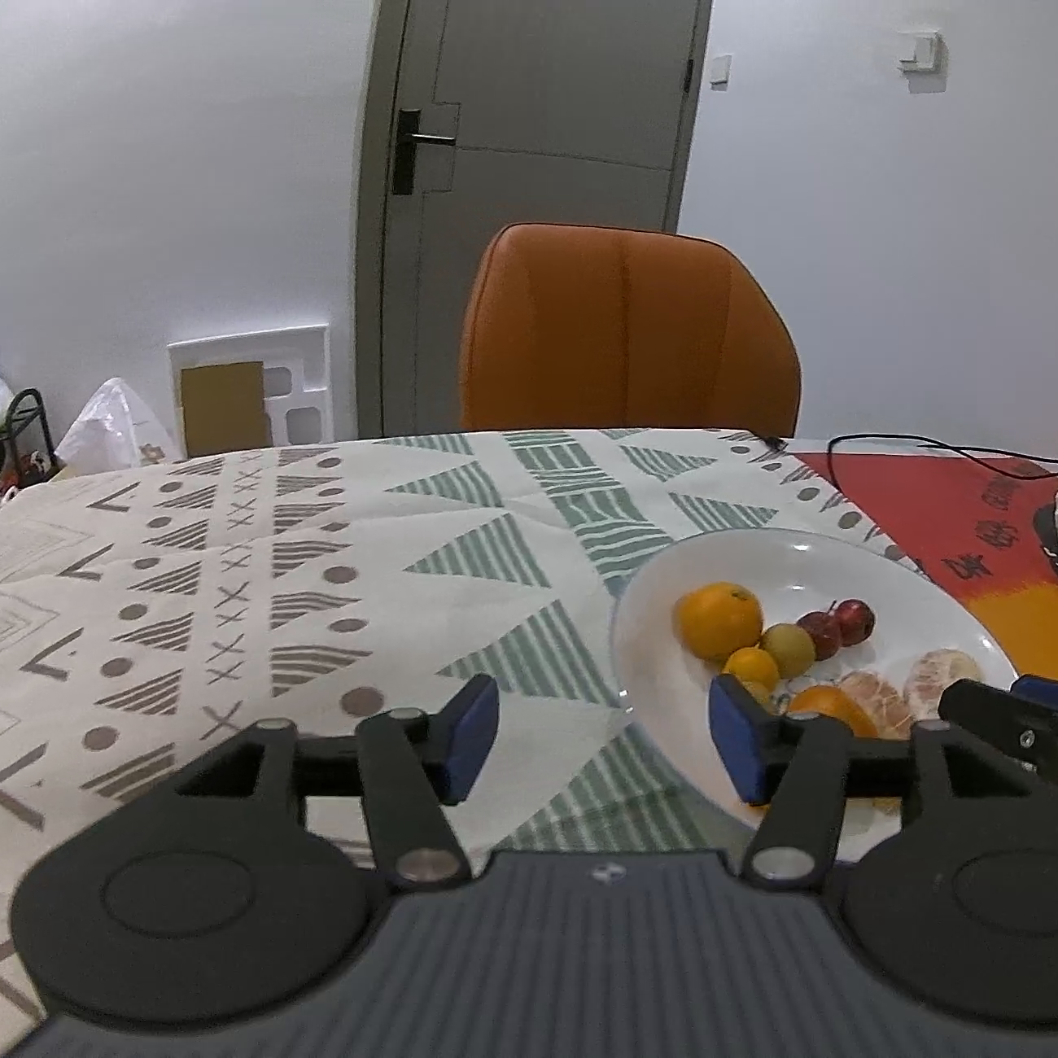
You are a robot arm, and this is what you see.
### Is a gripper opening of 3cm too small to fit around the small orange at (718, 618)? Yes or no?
yes

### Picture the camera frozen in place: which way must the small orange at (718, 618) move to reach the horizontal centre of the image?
left

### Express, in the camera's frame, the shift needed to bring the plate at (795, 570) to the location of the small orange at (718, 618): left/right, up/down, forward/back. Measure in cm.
5.3cm left / 1.9cm down / 5.0cm back

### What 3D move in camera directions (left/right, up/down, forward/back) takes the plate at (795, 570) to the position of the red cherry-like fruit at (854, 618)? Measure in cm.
2.6cm right / 2.4cm down / 2.5cm back

